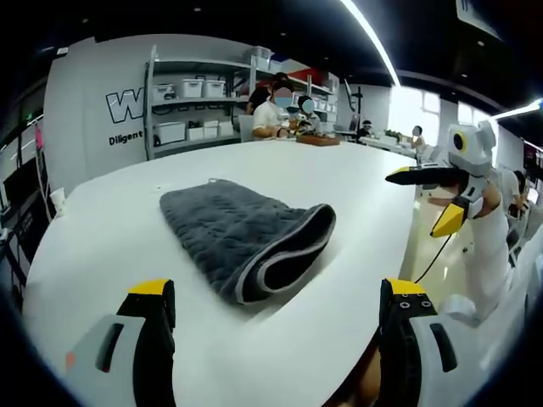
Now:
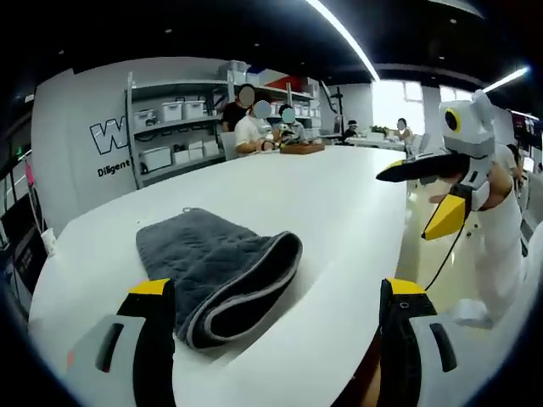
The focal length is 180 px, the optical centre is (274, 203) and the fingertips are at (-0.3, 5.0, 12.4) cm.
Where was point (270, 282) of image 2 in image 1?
[309, 245]
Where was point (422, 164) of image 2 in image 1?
[426, 172]
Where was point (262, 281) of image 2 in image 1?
[303, 243]
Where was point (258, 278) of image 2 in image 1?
[299, 240]
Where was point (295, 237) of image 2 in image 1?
[331, 209]
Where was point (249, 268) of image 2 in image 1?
[292, 230]
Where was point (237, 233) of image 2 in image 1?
[270, 203]
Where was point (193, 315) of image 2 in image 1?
[244, 268]
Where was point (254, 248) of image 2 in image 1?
[291, 217]
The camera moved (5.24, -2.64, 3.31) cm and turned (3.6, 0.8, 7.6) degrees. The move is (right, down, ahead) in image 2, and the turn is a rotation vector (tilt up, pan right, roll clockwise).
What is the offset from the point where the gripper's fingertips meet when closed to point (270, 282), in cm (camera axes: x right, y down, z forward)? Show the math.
In image 1: (309, 245)
Lens distortion: small
Corrected for the turn = (309, 245) rotated by (-3.6, -0.8, -7.6) degrees = (313, 252)
Disparity in x = 313 - 270 = 43 px
Pixels from centre = 313 - 274 = 39 px
Depth = (focal length × move right - pixels from centre × move ahead) / disparity = (180 × 5.24 - 39 × 3.31) / 43 = (943.2 - 129.09) / 43 = 814.11 / 43 = 18.9 cm
Right of the camera ≈ -0.5 cm
Down from the camera ≈ 9.0 cm
From the fingertips = (right, down, depth) - fingertips = (-0.5, 9.0, 18.9) - (-0.3, 5.0, 12.4) = (-0.2, 4.0, 6.5) cm
Would the fingertips close on that exact spot? no
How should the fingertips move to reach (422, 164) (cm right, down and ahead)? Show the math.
In image 1: (426, 172)
Lens distortion: too large to triangulate
Estimated depth ≈ 18.0 cm
Right of the camera ≈ 20.1 cm
Down from the camera ≈ -5.3 cm
From the fingertips = (right, down, depth) - fingertips = (20.1, -5.3, 18.0) - (-0.3, 5.0, 12.4) = (20.4, -10.3, 5.6) cm
Would the fingertips close on that exact spot? no
